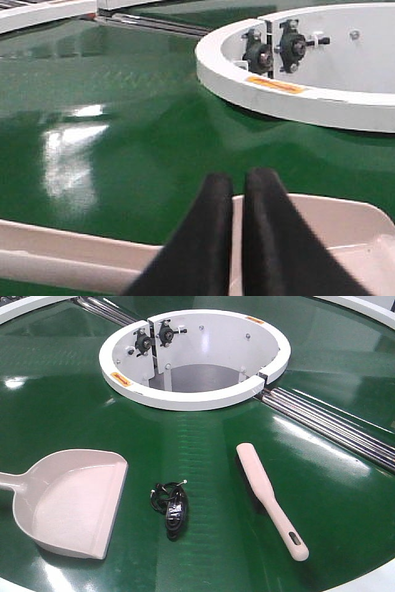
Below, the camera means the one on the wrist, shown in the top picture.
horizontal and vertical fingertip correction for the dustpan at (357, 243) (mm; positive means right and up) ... (95, -210)
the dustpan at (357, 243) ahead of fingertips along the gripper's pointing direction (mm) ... 245
